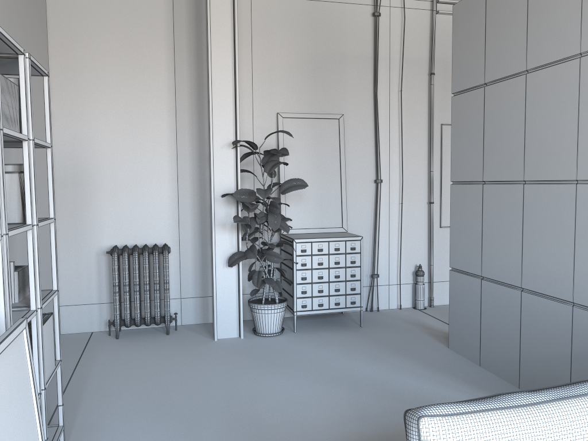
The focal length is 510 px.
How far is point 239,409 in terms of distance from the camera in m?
3.66

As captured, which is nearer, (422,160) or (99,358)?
(99,358)

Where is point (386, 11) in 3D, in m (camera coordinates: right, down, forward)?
(1.13, -2.55, 6.23)

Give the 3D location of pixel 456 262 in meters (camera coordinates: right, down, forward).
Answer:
(1.52, 0.39, 4.78)

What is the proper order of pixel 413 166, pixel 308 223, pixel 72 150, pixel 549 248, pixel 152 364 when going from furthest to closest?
pixel 413 166 > pixel 308 223 > pixel 72 150 > pixel 152 364 > pixel 549 248

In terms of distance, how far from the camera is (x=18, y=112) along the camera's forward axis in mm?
2417

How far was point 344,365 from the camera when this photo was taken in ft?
14.8

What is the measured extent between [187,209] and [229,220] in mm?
761

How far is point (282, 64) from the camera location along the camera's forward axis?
19.5 ft

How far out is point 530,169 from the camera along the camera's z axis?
378 cm

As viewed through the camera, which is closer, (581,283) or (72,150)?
(581,283)

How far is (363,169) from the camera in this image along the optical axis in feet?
20.7

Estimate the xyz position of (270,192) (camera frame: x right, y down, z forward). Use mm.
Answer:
(-220, -257, 4695)

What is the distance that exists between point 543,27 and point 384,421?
297cm

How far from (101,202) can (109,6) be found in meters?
2.11

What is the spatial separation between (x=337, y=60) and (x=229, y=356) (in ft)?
12.0

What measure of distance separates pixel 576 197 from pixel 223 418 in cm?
281

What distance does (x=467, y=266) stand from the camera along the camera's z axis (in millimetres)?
4610

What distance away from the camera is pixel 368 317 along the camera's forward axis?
6107 millimetres

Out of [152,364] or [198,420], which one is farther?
[152,364]

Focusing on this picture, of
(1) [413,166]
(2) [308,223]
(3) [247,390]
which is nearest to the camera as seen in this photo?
(3) [247,390]

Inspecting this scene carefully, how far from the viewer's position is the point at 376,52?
6181 mm

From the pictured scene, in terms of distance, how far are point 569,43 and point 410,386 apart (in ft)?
8.97
